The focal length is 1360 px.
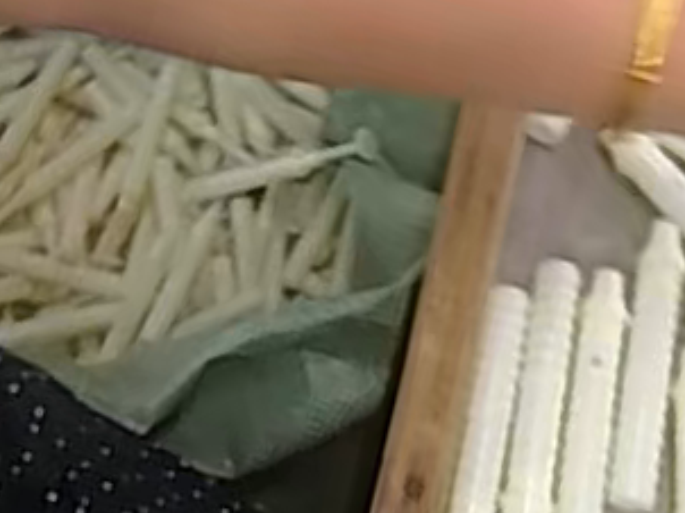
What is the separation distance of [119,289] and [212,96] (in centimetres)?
13.0

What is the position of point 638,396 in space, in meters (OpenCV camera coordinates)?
(0.091, 0.043, 0.442)

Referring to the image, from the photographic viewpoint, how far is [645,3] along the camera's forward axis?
0.342 m

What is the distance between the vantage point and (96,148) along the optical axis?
0.819 metres

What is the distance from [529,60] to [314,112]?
0.528m

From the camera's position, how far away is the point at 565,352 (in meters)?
0.445

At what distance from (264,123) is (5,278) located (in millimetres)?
187

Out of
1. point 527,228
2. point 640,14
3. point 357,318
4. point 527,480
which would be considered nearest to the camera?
point 640,14

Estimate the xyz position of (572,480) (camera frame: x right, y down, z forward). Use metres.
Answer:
(0.069, 0.067, 0.431)

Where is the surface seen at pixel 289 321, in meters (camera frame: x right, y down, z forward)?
(-0.025, 0.029, 0.630)

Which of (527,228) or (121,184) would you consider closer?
(527,228)

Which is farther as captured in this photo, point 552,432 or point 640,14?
point 552,432

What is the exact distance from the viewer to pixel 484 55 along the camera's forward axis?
35.5cm

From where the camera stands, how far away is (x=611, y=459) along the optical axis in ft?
1.426

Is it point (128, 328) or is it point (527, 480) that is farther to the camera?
point (128, 328)

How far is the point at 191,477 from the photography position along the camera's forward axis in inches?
22.47

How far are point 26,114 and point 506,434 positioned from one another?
48.1cm

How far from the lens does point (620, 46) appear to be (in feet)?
1.134

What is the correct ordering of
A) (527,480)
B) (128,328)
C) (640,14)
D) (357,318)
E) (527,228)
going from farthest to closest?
(128,328), (357,318), (527,228), (527,480), (640,14)

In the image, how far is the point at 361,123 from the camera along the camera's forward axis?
0.764 metres

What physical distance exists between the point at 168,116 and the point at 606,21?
509mm

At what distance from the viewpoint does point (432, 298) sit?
43.7cm
